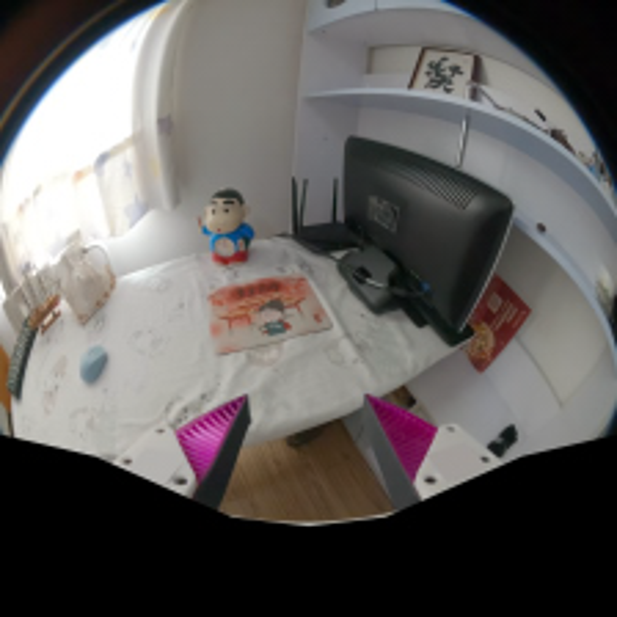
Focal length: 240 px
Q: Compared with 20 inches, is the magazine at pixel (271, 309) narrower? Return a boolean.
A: True
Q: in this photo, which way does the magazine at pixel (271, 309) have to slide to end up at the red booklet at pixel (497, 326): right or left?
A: Right
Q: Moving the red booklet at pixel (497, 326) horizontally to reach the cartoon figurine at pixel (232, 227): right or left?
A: Left
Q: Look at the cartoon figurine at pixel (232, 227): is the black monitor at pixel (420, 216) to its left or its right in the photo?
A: Right
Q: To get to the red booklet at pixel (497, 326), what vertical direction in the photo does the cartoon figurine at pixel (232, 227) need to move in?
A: Down
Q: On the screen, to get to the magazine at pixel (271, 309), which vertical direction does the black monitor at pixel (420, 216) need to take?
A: Down
